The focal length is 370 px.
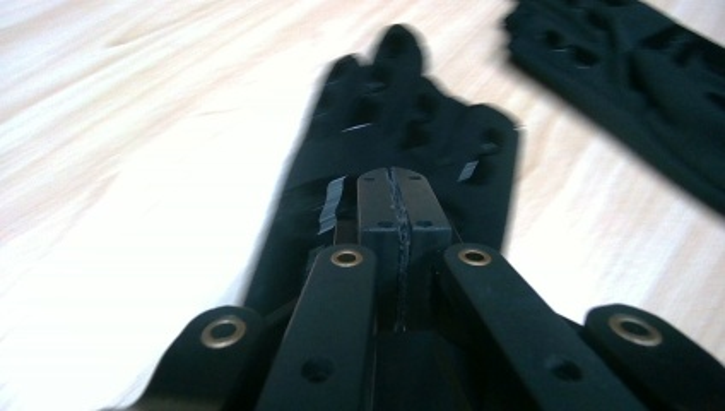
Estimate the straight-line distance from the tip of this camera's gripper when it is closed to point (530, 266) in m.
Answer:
0.080

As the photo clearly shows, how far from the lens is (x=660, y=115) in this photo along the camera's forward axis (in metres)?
0.186

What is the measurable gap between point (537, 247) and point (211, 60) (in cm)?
17.9

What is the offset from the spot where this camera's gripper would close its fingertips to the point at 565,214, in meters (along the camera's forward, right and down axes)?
(0.056, 0.082, 0.002)

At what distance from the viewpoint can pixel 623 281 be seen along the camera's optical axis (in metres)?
0.158

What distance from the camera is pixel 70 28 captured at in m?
0.186

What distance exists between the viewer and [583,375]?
47 millimetres

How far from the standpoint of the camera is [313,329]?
0.057 metres

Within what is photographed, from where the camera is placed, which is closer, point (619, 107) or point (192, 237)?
point (192, 237)

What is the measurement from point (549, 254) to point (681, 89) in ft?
0.380

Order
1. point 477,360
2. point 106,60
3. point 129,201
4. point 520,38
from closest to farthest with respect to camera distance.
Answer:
point 477,360
point 129,201
point 106,60
point 520,38

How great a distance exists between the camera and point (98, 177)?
0.156 metres

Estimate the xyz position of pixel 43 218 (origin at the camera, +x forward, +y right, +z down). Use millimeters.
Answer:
(147, -128, 5)

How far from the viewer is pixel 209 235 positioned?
0.151 metres

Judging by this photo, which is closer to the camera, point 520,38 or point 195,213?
point 195,213

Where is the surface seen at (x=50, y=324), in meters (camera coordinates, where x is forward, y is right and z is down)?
(0.132, -0.112, 0.043)

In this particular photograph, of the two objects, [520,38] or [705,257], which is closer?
[705,257]

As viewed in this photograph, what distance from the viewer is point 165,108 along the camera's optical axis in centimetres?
17.3

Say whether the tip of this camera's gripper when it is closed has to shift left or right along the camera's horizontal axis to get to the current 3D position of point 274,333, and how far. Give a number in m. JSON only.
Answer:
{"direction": "left", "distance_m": 0.025}

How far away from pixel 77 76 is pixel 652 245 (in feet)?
0.913

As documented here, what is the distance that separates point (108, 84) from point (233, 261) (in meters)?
0.109

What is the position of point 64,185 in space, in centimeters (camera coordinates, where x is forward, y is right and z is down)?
(15.3, -12.4, -0.8)

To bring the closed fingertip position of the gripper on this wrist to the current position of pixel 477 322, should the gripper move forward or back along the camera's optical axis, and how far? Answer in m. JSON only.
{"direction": "back", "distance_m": 0.052}

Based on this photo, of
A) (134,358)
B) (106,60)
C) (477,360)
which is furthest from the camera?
(106,60)

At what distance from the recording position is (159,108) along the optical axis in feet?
0.565

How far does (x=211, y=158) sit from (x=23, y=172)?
2.98 inches
